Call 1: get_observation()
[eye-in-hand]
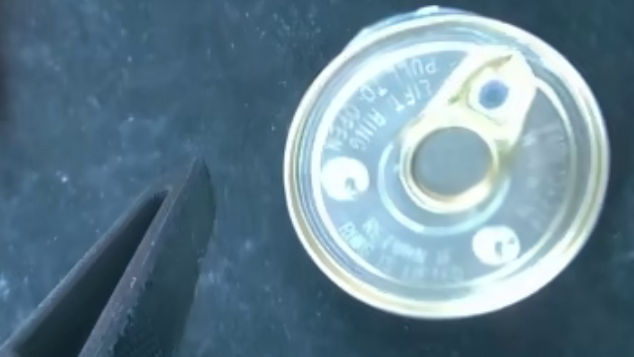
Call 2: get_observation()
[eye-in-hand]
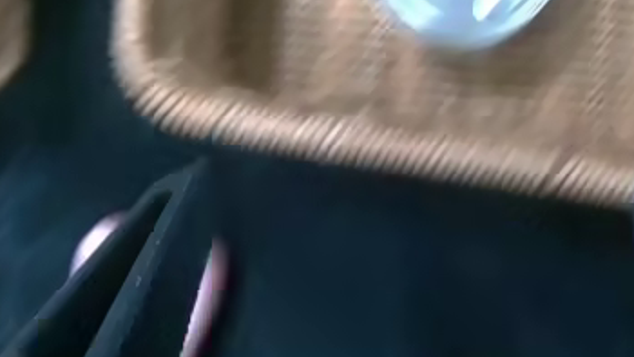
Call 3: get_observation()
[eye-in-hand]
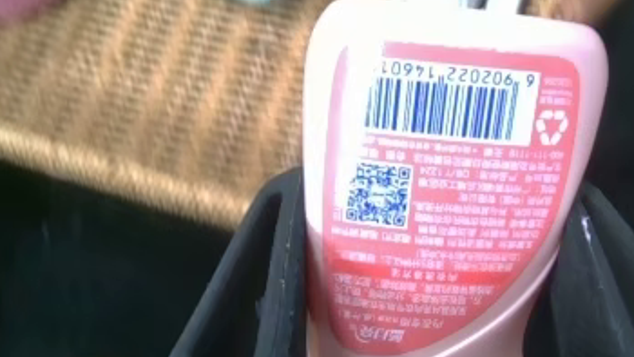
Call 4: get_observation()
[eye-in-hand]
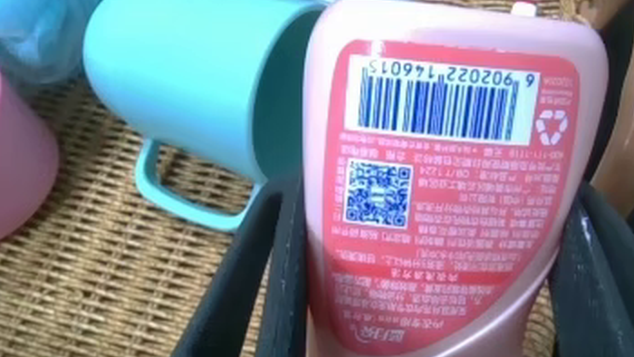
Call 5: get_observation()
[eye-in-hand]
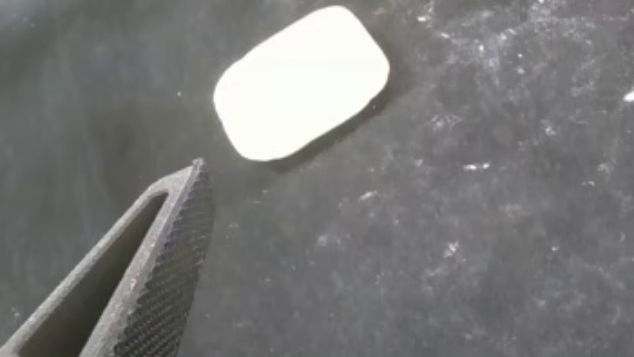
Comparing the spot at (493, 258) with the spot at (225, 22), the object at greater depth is the spot at (225, 22).
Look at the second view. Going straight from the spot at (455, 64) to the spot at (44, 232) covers 0.191 metres.
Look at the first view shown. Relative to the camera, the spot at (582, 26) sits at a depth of 0.135 metres.
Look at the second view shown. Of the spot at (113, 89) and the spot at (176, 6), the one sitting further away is the spot at (113, 89).
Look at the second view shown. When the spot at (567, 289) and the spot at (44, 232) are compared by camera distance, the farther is the spot at (44, 232).
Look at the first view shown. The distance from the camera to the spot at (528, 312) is 0.164 metres.
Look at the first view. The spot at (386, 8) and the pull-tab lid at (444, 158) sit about 0.044 metres from each other.
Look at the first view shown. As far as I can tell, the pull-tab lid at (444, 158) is 0.115 metres from the camera.
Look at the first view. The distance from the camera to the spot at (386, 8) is 0.140 metres.
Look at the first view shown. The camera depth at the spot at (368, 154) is 0.117 metres.
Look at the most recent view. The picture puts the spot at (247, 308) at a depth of 0.265 metres.
